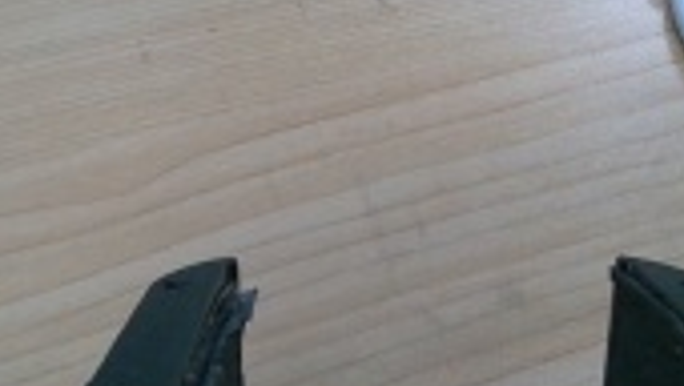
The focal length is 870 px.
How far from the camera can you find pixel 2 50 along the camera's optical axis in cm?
22.9

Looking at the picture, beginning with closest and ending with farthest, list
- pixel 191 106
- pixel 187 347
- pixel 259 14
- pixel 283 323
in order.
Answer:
pixel 187 347 → pixel 283 323 → pixel 191 106 → pixel 259 14

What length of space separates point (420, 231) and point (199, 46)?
81 mm

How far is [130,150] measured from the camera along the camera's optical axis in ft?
0.660

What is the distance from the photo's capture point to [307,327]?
0.547 ft

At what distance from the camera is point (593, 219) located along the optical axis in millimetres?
179

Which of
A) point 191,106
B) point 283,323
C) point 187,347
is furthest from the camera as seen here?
point 191,106

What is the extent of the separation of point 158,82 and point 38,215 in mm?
46

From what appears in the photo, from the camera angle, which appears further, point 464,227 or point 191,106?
point 191,106

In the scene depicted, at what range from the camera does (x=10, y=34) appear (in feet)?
0.763

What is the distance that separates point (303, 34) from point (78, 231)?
77 mm

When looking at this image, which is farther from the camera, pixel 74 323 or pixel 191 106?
pixel 191 106

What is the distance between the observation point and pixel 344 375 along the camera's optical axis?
0.159m

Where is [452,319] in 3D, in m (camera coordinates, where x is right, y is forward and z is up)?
(0.021, 0.165, -0.025)

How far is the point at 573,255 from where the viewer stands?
173mm

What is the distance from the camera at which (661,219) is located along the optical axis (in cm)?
17.8

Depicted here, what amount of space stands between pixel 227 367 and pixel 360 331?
3.03 inches

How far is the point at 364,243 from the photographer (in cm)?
17.9

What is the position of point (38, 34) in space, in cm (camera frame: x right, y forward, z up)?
(-8.0, 23.2, 4.1)

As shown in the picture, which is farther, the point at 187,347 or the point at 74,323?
the point at 74,323

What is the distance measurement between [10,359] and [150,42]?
94mm

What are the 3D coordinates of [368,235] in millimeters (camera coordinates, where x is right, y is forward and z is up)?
(5, 181, -9)

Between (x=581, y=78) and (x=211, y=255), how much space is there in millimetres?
95
